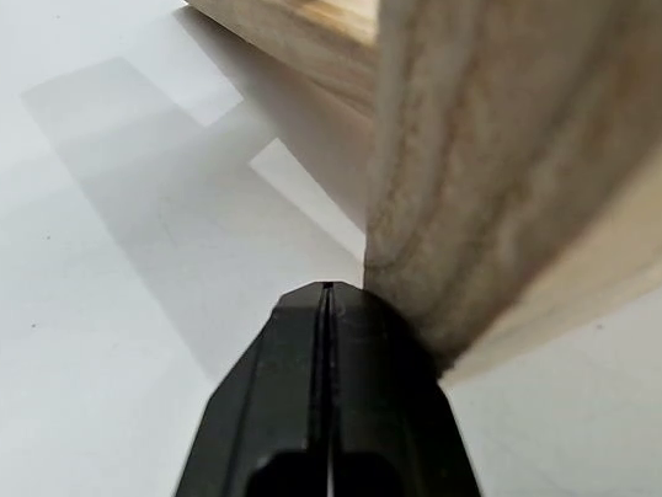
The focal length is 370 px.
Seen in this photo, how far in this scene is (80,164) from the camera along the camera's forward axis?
0.514ft

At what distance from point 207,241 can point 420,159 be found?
0.289 feet

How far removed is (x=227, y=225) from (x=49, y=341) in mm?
63

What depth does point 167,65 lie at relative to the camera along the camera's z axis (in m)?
0.20

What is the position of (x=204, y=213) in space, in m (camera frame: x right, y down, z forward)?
(-0.046, -0.013, 0.135)

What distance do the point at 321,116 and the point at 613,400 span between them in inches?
5.59

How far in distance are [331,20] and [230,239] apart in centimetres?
8.2

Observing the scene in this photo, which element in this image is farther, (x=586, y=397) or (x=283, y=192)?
(x=283, y=192)

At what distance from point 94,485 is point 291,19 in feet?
0.52

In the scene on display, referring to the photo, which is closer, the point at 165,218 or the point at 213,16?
the point at 165,218

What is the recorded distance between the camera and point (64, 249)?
13.0 centimetres

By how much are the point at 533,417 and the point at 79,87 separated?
0.24m

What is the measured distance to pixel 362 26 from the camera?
127 millimetres

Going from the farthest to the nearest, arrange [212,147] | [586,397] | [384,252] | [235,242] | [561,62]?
1. [212,147]
2. [235,242]
3. [586,397]
4. [384,252]
5. [561,62]

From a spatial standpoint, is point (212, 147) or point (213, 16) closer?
point (212, 147)

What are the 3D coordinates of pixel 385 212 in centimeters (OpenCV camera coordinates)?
(1.0, -0.7, 7.0)

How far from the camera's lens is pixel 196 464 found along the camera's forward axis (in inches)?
2.16

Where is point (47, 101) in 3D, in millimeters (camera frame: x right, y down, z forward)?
(-142, -73, 188)

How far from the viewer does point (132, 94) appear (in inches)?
7.31

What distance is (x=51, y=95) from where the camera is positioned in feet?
0.63

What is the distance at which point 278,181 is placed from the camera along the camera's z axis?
143mm

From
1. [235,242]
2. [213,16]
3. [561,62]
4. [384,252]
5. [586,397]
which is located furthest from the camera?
[213,16]

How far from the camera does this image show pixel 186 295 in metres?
0.12
